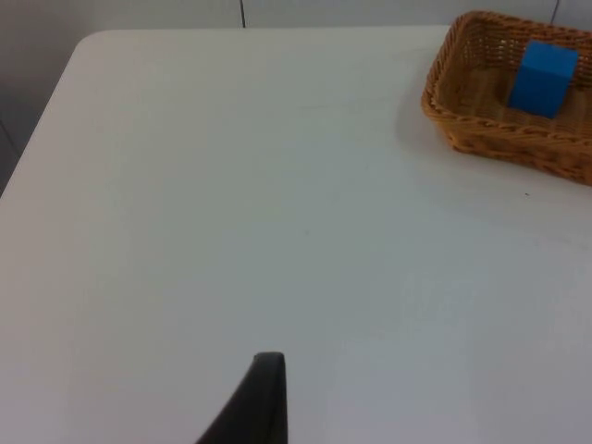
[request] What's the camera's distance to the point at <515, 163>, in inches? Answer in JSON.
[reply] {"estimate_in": 22.3}
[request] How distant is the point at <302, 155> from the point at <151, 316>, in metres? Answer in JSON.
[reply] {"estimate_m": 0.229}
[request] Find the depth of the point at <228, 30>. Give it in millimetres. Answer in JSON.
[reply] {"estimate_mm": 750}
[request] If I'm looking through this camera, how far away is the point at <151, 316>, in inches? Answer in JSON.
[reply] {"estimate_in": 18.2}
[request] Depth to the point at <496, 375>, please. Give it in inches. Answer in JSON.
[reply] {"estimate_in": 16.6}
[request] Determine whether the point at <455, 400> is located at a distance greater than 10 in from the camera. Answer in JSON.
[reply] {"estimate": true}
